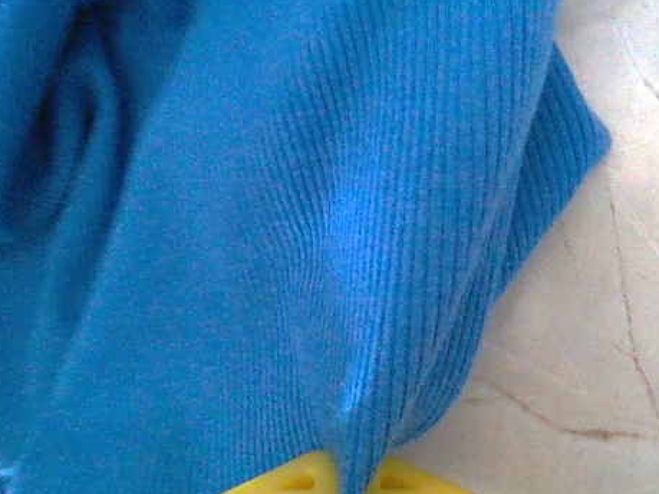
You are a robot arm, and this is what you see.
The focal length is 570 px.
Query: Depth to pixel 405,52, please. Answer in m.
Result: Pixel 405,52 sits about 0.094 m away.
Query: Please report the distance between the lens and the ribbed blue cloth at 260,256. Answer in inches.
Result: About 4.7 in from the camera.
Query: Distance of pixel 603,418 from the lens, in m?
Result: Around 0.100 m.
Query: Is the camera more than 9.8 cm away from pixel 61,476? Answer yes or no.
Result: Yes.
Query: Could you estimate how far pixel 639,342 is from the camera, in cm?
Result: Approximately 9.7 cm.
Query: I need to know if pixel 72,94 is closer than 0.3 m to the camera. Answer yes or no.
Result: Yes.
